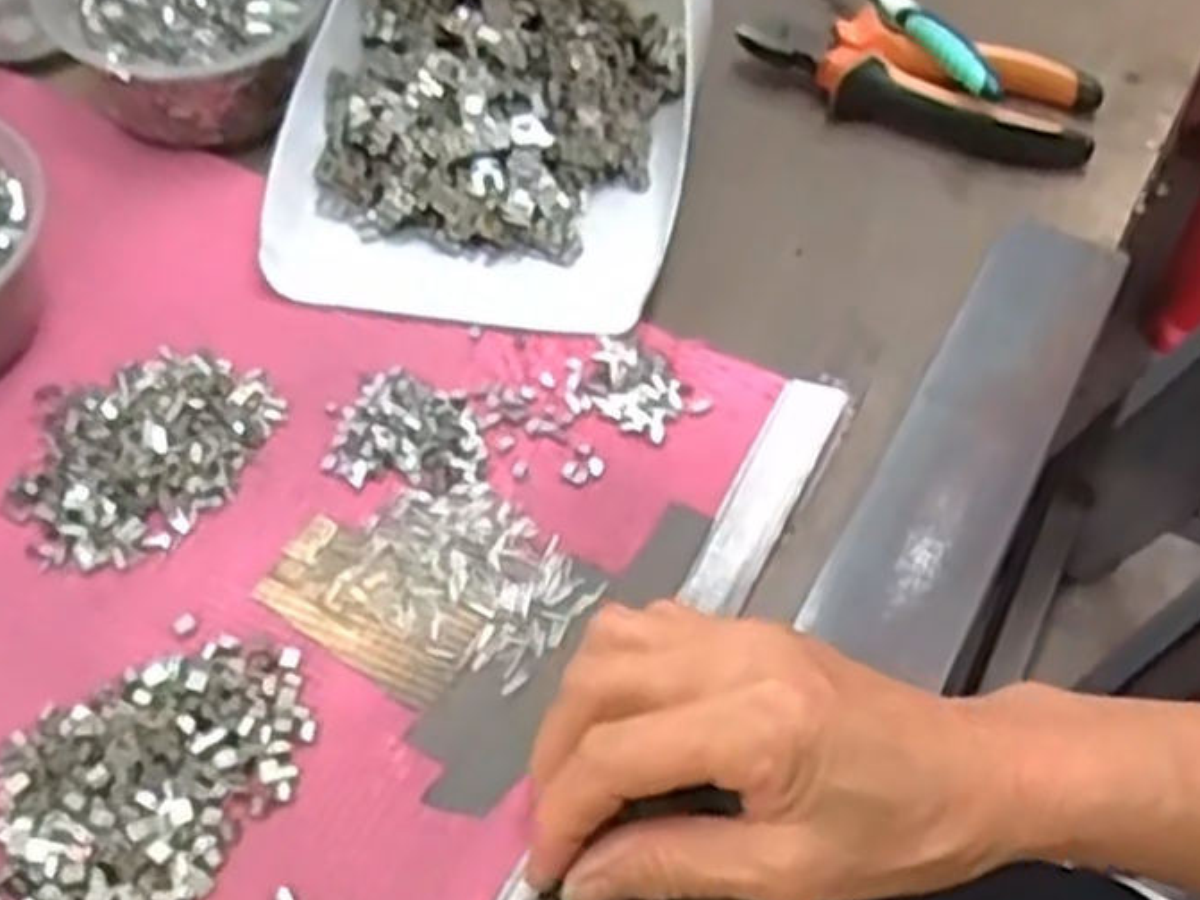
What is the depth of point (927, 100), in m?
0.572
